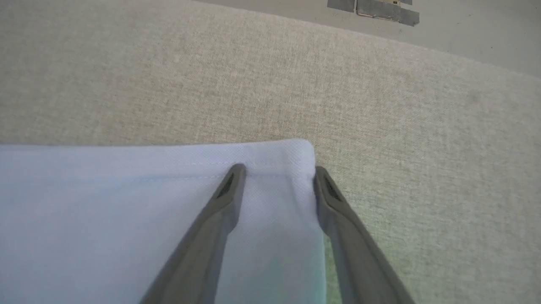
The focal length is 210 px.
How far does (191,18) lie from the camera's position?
5.26 inches

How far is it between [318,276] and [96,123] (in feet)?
0.45

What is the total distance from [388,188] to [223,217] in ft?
0.28

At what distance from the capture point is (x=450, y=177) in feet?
0.37

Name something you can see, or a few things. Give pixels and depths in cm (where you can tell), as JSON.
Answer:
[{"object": "metal floor fitting", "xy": [374, 8]}, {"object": "garment", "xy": [105, 203], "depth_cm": 9.8}]

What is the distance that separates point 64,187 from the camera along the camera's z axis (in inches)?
3.83

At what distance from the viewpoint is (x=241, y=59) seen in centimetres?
12.6

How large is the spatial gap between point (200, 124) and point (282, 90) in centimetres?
5.0

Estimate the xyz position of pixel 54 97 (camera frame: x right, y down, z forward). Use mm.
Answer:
(-122, -31, 113)

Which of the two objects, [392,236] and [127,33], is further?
[127,33]

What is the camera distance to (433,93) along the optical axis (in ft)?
0.42

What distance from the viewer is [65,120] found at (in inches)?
4.35

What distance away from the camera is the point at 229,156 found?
10.7cm

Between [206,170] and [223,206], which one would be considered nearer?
[223,206]

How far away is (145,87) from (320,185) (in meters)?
0.11

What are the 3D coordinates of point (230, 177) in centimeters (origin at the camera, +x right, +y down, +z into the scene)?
(-1.9, 1.2, 9.7)

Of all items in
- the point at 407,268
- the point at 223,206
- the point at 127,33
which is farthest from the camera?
the point at 127,33

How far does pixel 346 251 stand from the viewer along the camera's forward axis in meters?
0.07
